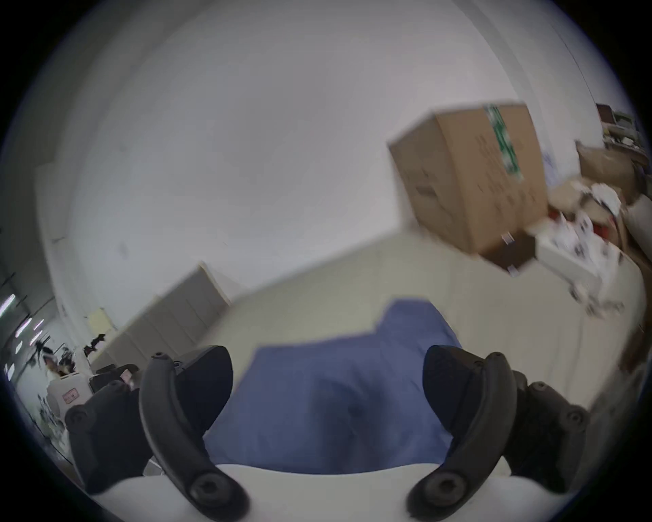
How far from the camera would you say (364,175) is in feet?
3.481

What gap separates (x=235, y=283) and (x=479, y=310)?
4.833 feet

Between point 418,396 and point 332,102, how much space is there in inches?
53.86

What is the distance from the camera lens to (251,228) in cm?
121.7

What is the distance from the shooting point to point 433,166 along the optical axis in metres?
0.606

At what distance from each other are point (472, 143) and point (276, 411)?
98.3 cm

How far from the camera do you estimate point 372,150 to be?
39.50 inches

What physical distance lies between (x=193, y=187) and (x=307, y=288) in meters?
1.102

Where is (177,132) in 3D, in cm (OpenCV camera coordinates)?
(-112.4, -97.1, 94.7)

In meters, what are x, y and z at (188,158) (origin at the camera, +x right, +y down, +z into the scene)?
(-0.997, -0.746, 1.033)

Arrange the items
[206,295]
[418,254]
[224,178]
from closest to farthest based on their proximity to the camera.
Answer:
[418,254] < [224,178] < [206,295]

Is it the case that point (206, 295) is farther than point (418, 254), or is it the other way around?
point (206, 295)

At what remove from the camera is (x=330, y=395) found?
39.7cm

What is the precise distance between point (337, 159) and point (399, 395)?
1135 mm

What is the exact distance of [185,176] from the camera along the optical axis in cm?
108.5

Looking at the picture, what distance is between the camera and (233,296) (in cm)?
141.6

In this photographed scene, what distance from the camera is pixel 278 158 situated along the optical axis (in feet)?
3.427

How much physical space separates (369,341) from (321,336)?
7.26 inches

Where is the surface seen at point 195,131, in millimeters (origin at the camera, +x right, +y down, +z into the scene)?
(-932, -927, 955)

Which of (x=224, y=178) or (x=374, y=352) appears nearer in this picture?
(x=374, y=352)

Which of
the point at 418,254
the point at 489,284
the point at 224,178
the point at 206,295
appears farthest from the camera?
the point at 206,295

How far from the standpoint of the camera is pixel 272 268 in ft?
4.299

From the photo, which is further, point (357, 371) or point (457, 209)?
point (457, 209)
